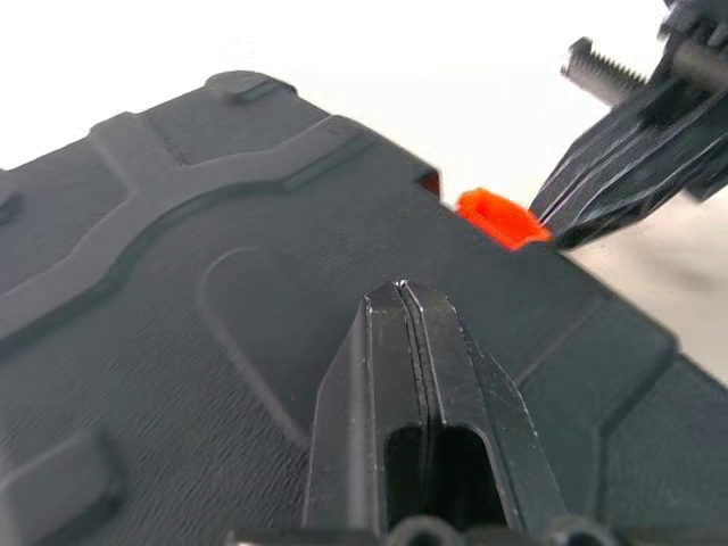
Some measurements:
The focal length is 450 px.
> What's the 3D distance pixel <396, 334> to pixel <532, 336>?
51 millimeters.
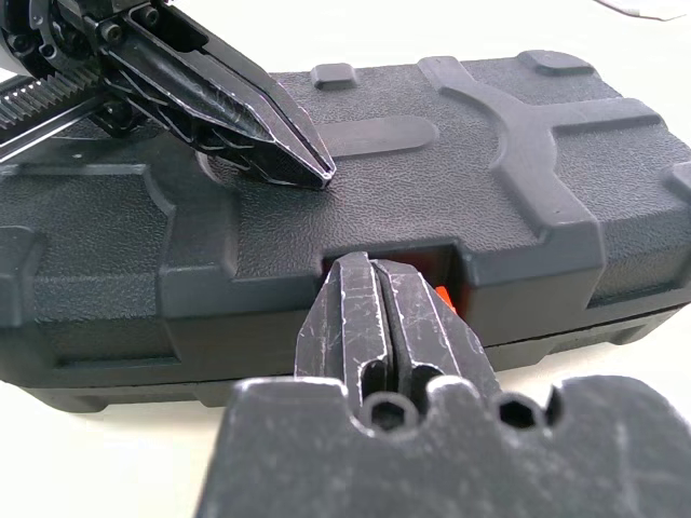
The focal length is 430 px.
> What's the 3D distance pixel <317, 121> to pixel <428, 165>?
47 millimeters.
